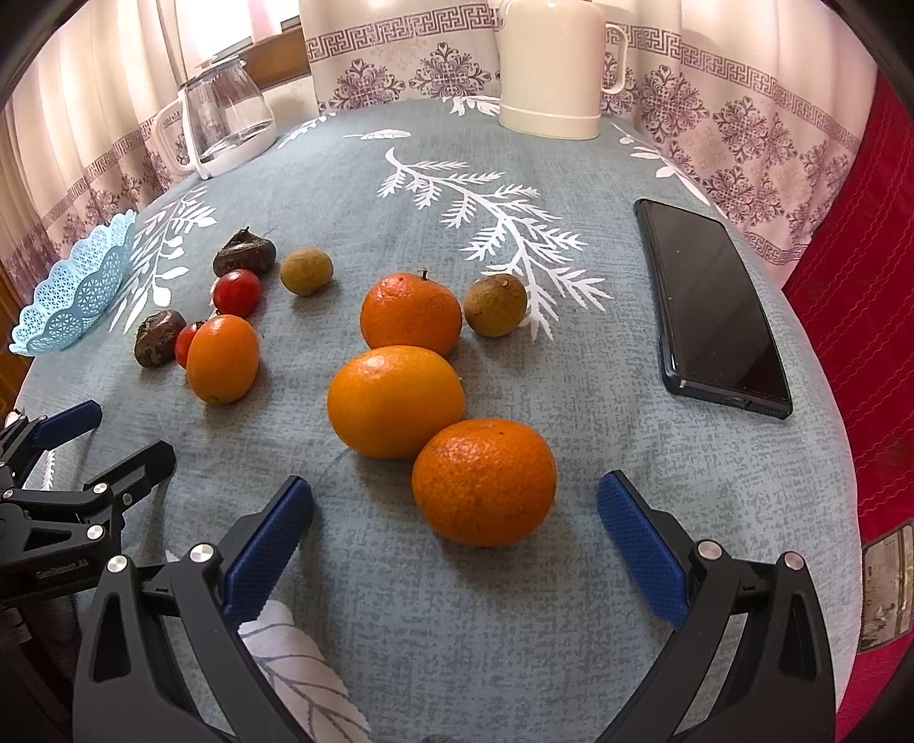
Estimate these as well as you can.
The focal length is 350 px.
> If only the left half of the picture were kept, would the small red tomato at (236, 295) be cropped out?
no
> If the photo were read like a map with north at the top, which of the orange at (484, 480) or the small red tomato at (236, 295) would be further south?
the orange
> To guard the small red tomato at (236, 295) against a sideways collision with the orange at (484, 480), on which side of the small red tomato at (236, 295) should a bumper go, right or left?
right
